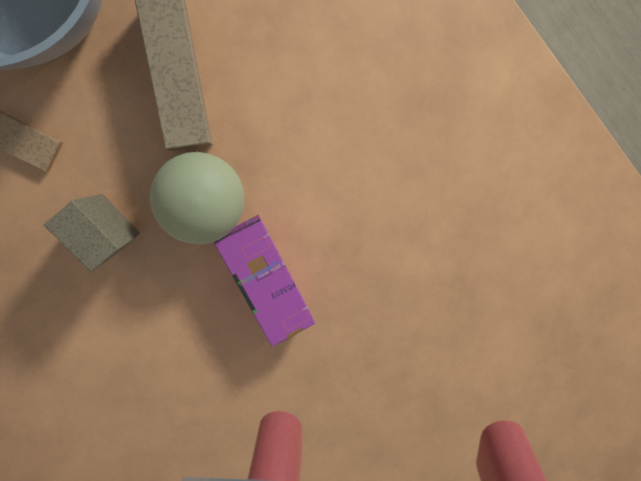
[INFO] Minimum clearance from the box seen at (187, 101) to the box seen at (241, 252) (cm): 6
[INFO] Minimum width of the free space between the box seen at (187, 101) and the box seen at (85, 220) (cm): 6
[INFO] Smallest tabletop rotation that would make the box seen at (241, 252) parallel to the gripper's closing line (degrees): 62
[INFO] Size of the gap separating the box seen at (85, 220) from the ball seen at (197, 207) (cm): 2
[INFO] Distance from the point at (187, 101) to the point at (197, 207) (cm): 8
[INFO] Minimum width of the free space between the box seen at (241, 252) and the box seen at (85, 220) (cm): 6
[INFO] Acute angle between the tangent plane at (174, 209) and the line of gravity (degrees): 65
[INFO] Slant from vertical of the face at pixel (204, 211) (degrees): 74
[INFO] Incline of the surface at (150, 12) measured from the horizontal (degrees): 0
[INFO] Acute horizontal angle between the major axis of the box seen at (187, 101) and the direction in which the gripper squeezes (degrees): 80
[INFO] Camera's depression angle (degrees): 77
